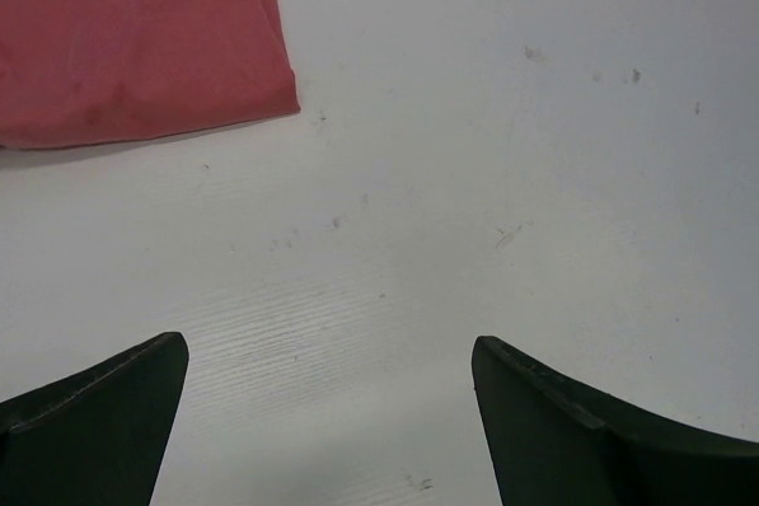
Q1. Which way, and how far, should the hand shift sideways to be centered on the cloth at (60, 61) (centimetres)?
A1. Estimate: 18.9 centimetres left.

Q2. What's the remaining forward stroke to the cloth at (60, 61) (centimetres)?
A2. That'd be 24.6 centimetres.

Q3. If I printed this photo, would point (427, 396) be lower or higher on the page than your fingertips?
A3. In the photo, point (427, 396) appears lower than the fingertips.

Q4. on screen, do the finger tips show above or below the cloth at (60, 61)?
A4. In the picture, the finger tips are below the cloth at (60, 61).

